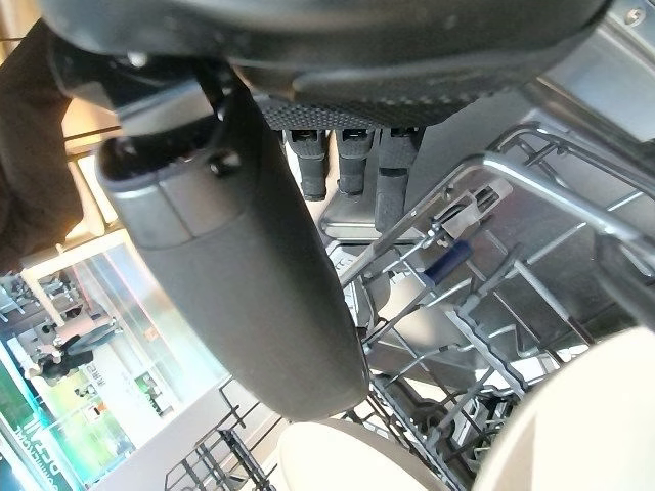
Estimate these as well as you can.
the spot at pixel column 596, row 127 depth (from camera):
0.165 meters
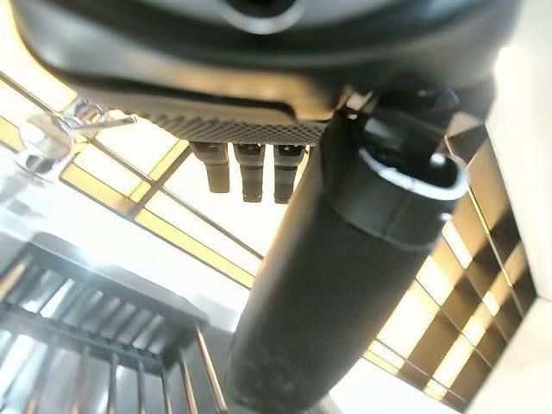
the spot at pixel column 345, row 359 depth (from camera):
0.071 meters
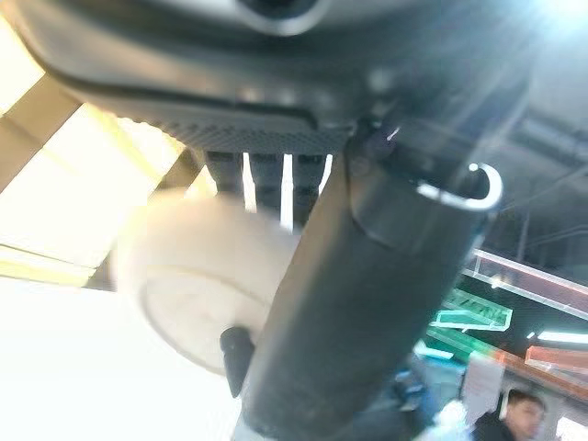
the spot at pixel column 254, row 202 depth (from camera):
0.130 meters
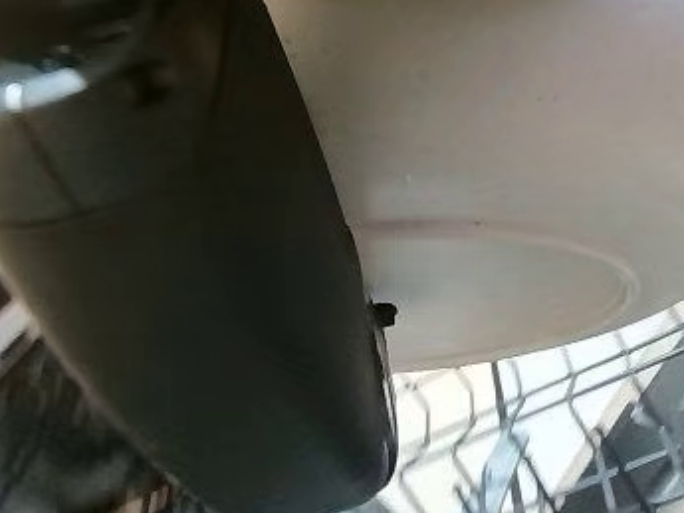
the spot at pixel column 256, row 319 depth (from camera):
0.065 meters
